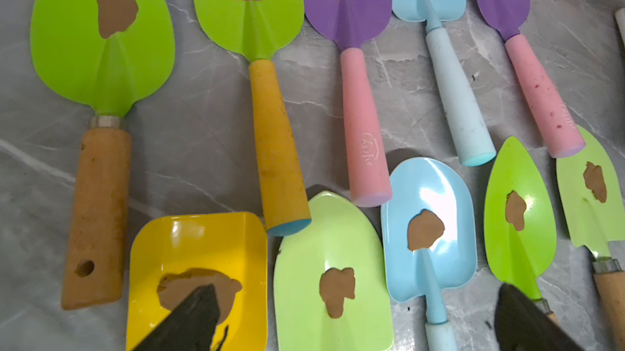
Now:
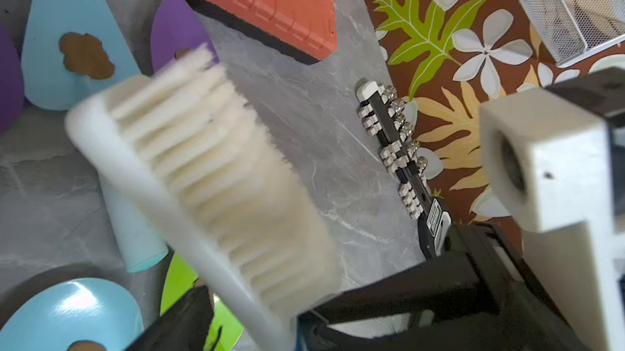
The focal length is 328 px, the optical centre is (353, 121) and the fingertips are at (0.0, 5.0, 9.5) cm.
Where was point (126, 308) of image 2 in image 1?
[462, 195]
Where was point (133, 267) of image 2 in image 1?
[468, 160]
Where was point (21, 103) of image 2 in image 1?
[389, 14]
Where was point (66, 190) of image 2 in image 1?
[413, 88]
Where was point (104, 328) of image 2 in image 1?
[444, 206]
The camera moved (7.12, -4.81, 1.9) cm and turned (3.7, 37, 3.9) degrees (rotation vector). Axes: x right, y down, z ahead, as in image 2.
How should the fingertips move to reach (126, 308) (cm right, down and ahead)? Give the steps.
Match in image 1: (462, 195)
Lens distortion: small
Corrected for the turn = (462, 195) rotated by (-3.7, -37, -3.9) degrees = (248, 218)
Parallax in x = 248 - 126 = 122 px
Pixels from centre = 248 - 353 = -105 px
Depth = (focal length * move right - pixels from centre * move ahead) / parallax = (328 * 7.12 - (-105) * 1.9) / 122 = (2335.36 - (-199.5)) / 122 = 2534.86 / 122 = 20.8 cm
Right of the camera: about -14.4 cm
Down from the camera: about 11.1 cm
From the fingertips = (right, down, depth) - fingertips = (-14.4, 11.1, 20.8) - (0.0, 5.0, 9.5) = (-14.4, 6.1, 11.3) cm
Between the fingers? no
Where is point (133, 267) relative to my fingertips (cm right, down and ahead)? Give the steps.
Match in image 1: (468, 160)
Lens distortion: small
Corrected for the turn = (468, 160) rotated by (-3.7, -37, -3.9) degrees = (252, 181)
Parallax in x = 252 - 133 = 119 px
Pixels from centre = 252 - 353 = -101 px
Depth = (focal length * move right - pixels from centre * move ahead) / parallax = (328 * 7.12 - (-101) * 1.9) / 119 = (2335.36 - (-191.9)) / 119 = 2527.26 / 119 = 21.2 cm
Right of the camera: about -14.2 cm
Down from the camera: about 8.9 cm
From the fingertips = (right, down, depth) - fingertips = (-14.2, 8.9, 21.2) - (0.0, 5.0, 9.5) = (-14.2, 3.9, 11.7) cm
Between the fingers? no
